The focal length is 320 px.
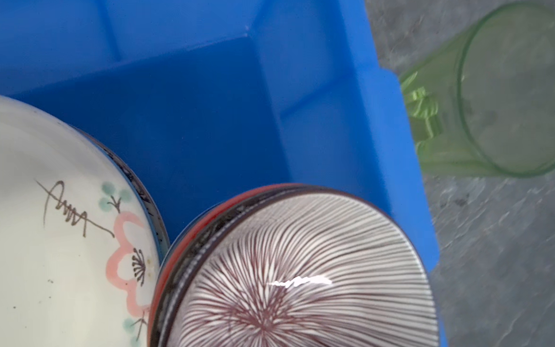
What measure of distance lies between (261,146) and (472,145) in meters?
0.12

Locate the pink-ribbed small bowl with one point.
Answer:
[289,312]

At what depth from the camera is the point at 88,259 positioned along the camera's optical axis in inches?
6.44

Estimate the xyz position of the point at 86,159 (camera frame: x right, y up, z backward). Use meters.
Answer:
(-0.102, 0.007, -0.158)

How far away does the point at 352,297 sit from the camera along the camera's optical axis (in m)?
0.16

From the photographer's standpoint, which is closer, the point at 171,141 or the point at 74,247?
the point at 74,247

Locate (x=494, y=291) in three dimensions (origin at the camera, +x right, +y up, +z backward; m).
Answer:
(0.180, -0.096, -0.306)

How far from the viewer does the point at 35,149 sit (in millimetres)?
152

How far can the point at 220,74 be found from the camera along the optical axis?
0.745ft

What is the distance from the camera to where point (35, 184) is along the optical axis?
0.15m

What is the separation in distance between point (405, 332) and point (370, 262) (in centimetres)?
3.2

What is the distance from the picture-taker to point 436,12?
0.30 metres

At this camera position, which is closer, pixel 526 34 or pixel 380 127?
pixel 380 127

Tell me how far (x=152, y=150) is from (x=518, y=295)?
330 millimetres

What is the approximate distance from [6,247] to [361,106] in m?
0.19

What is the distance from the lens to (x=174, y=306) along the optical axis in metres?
0.09

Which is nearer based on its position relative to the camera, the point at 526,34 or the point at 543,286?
the point at 526,34

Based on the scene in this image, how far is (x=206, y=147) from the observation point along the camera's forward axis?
0.22 metres
